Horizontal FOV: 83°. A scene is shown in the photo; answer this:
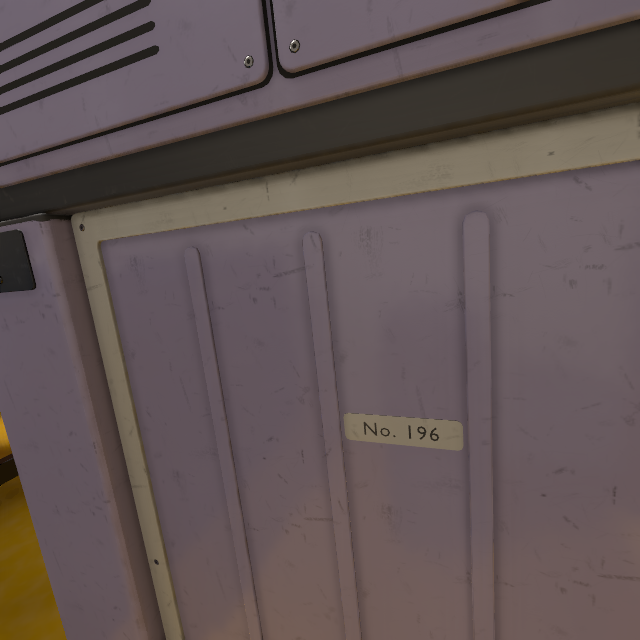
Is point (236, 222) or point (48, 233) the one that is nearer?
point (236, 222)

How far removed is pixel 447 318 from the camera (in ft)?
0.623

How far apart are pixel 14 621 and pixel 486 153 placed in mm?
1266

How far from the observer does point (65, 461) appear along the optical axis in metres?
0.302

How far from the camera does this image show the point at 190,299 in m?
0.247

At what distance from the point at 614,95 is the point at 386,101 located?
0.085m

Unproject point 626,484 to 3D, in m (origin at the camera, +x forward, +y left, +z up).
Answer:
(0.177, -0.150, -0.080)

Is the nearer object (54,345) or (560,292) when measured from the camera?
(560,292)

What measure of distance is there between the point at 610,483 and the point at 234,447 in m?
0.223

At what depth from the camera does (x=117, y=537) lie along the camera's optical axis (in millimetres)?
300

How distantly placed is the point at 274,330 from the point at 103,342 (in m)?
0.151

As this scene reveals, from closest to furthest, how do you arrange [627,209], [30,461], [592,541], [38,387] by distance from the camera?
[627,209]
[592,541]
[38,387]
[30,461]

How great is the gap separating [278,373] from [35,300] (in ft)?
0.642

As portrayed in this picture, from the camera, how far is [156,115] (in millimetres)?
198

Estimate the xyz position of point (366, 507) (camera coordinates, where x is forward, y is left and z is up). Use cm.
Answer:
(23.3, -3.0, -12.1)

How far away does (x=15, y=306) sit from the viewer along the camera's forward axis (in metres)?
0.281

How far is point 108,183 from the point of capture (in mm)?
225

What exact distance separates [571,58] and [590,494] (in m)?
0.197

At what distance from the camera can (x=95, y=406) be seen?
0.282m

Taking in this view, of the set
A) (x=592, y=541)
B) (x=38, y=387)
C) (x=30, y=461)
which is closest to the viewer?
(x=592, y=541)

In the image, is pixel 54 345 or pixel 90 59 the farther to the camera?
pixel 54 345

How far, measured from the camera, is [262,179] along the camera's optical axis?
8.14 inches

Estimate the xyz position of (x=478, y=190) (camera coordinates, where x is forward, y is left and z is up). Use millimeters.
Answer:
(172, -76, 62)
